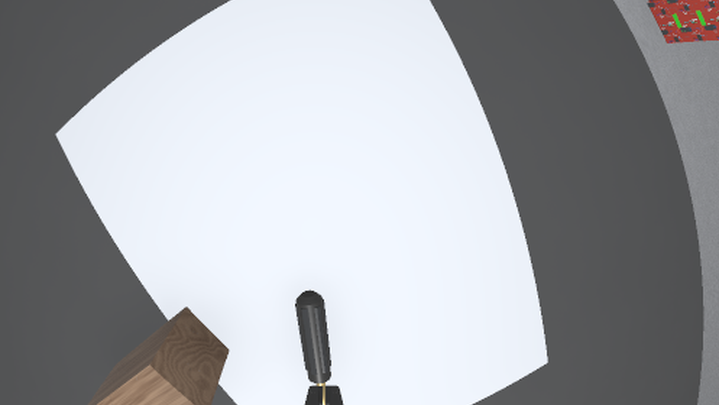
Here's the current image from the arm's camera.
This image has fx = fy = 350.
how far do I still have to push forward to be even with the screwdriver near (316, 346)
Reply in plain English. Approx. 1.4 cm.
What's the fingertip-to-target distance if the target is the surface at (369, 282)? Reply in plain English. 6.0 cm from the fingertips.
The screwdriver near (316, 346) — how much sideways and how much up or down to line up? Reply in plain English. 0.4 cm to the left and 1.7 cm up, roughly.
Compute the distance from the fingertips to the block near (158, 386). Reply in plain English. It measures 8.2 cm.
